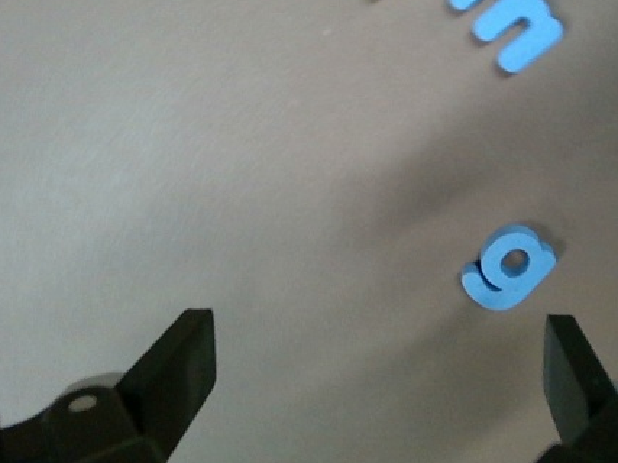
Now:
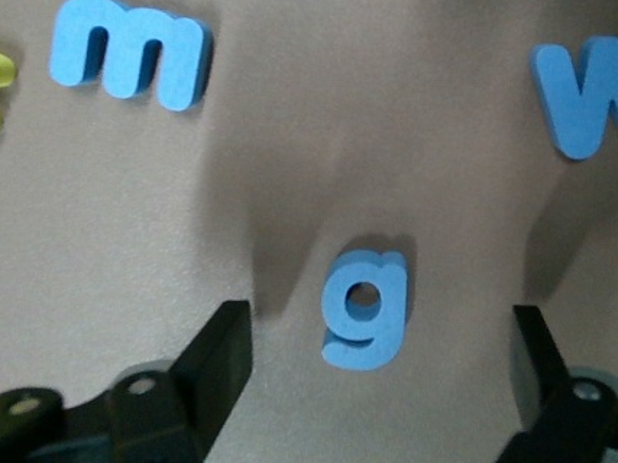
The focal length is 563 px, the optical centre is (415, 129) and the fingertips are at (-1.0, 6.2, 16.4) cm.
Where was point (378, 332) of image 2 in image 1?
[508, 288]
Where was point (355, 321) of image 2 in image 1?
[500, 272]
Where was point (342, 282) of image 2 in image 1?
[511, 242]
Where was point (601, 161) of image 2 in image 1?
out of view
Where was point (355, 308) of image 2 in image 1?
[505, 265]
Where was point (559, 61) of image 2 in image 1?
out of view
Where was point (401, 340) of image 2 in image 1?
[520, 301]
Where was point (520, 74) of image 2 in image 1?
out of view
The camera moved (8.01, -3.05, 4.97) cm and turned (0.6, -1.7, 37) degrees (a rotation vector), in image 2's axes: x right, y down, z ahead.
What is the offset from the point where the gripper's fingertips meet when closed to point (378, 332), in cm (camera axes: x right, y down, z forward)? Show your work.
Same point in image 1: (508, 288)
Lens distortion: small
Without the rotation = (508, 288) rotated by (-0.6, 1.7, -37) degrees = (604, 201)
Disparity in x = 604 − 378 = 226 px
Pixels from centre = 604 − 415 = 189 px
Depth = (focal length × move right − pixels from centre × move ahead) ÷ disparity = (563 × 8.01 − 189 × 4.97) ÷ 226 = (4509.63 − 939.33) ÷ 226 = 3570.3 ÷ 226 = 15.8 cm
Right of the camera = (x − centre x) × depth ÷ focal length = (378 − 415) × 15.8 ÷ 563 = -1.0 cm
Down from the camera = (y − centre y) × depth ÷ focal length = (332 − 129) × 15.8 ÷ 563 = 5.7 cm
From the fingertips = (right, down, depth) − fingertips = (-1.0, 5.7, 15.8) − (-1.0, 6.2, 16.4) = (0.0, -0.5, -0.6) cm
Would the fingertips close on that exact spot? yes
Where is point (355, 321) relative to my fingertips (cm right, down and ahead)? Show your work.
Same point in image 1: (500, 272)
Lens distortion: small
Without the rotation = (500, 272) rotated by (-0.6, 1.7, -37) degrees = (588, 193)
Disparity in x = 588 − 355 = 233 px
Pixels from centre = 588 − 415 = 173 px
Depth = (focal length × move right − pixels from centre × move ahead) ÷ disparity = (563 × 8.01 − 173 × 4.97) ÷ 233 = (4509.63 − 859.81) ÷ 233 = 3649.82 ÷ 233 = 15.7 cm
Right of the camera = (x − centre x) × depth ÷ focal length = (355 − 415) × 15.7 ÷ 563 = -1.7 cm
Down from the camera = (y − centre y) × depth ÷ focal length = (321 − 129) × 15.7 ÷ 563 = 5.4 cm
From the fingertips = (right, down, depth) − fingertips = (-1.7, 5.4, 15.7) − (-1.0, 6.2, 16.4) = (-0.7, -0.8, -0.7) cm
Would the fingertips close on that exact spot? yes
